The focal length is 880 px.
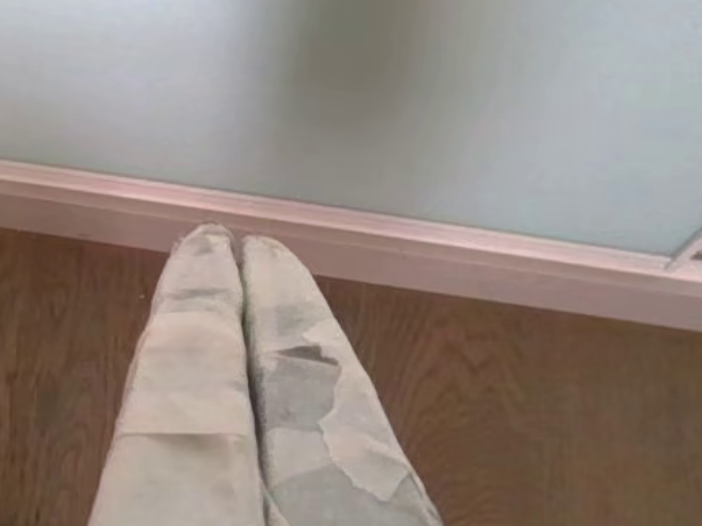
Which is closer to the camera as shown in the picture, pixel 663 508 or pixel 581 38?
pixel 581 38

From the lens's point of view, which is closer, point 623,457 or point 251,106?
point 251,106

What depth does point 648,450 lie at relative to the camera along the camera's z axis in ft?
2.863

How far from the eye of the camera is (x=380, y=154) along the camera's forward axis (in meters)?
0.710

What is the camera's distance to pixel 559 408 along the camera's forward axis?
86.9cm

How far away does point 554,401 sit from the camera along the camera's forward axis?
870 millimetres

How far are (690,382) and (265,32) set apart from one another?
564 millimetres

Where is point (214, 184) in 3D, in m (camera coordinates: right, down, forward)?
(-0.120, -0.067, 0.752)

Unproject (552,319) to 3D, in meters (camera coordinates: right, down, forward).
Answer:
(0.187, 0.057, 0.910)

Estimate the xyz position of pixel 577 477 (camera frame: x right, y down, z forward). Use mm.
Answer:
(196, 195, 842)

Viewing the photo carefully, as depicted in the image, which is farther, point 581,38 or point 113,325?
point 113,325

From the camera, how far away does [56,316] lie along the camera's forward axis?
758 millimetres

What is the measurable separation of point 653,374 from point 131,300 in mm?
504

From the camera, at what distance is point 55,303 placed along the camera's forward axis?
2.506 feet

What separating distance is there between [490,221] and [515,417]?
190mm

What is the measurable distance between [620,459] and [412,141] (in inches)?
14.75

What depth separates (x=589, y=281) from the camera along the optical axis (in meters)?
0.863

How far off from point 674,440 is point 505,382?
163mm

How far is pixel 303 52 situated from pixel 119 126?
168 millimetres

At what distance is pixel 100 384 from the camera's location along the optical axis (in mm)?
738

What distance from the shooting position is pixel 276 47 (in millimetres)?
607
